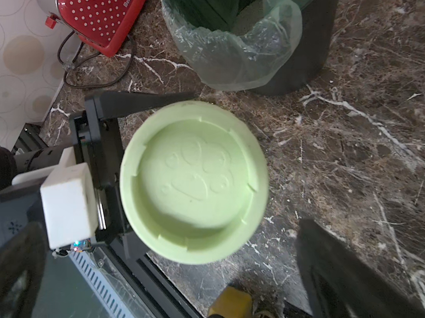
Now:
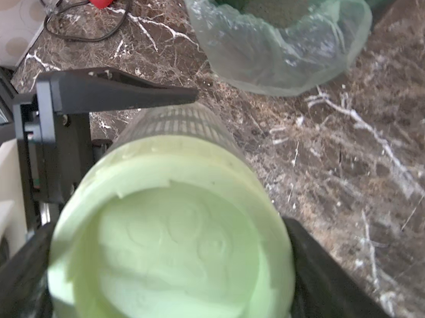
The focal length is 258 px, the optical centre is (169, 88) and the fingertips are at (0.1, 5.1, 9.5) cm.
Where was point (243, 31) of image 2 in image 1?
[214, 43]
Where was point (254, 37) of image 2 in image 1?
[223, 45]
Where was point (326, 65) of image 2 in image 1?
[277, 54]
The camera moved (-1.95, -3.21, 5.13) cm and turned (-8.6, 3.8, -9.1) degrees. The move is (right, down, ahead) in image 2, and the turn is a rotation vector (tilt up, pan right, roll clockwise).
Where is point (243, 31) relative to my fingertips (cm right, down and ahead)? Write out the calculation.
In image 1: (214, 43)
Lens distortion: small
With the camera's turn undone = (214, 43) rotated by (8.6, -3.8, 9.1) degrees = (208, 9)
Disparity in x = 208 - 243 = -35 px
Pixels from centre = 208 - 169 = 39 px
Depth = (focal length · move right - pixels from centre · move ahead) / disparity = (258 · (-1.95) - 39 · 5.13) / (-35) = (-503.1 - 200.07) / (-35) = -703.17 / (-35) = 20.1 cm
Right of the camera ≈ 5.7 cm
Down from the camera ≈ -4.1 cm
From the fingertips = (right, down, depth) - fingertips = (5.7, -4.1, 20.1) - (0.1, 5.1, 9.5) = (5.6, -9.2, 10.6) cm
Between the fingers? no
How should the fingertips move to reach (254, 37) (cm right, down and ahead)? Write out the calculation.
In image 1: (223, 45)
Lens distortion: small
With the camera's turn undone = (223, 45) rotated by (8.6, -3.8, 9.1) degrees = (216, 13)
Disparity in x = 216 - 254 = -38 px
Pixels from centre = 216 - 169 = 47 px
Depth = (focal length · move right - pixels from centre · move ahead) / disparity = (258 · (-1.95) - 47 · 5.13) / (-38) = (-503.1 - 241.11) / (-38) = -744.21 / (-38) = 19.6 cm
Right of the camera ≈ 6.4 cm
Down from the camera ≈ -3.7 cm
From the fingertips = (right, down, depth) - fingertips = (6.4, -3.7, 19.6) - (0.1, 5.1, 9.5) = (6.3, -8.8, 10.1) cm
Between the fingers? no
